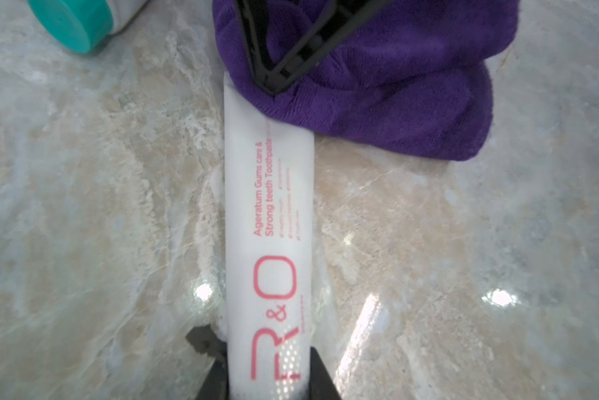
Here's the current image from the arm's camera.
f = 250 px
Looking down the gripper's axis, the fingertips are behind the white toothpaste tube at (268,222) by 19 millimetres.
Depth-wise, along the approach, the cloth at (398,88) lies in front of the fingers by 76 millimetres.
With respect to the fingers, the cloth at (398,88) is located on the right.
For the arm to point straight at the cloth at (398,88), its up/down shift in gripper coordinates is 85 millimetres up.
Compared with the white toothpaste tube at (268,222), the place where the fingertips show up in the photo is lower.
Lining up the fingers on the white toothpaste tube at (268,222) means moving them 1 millimetre left and 44 millimetres up.
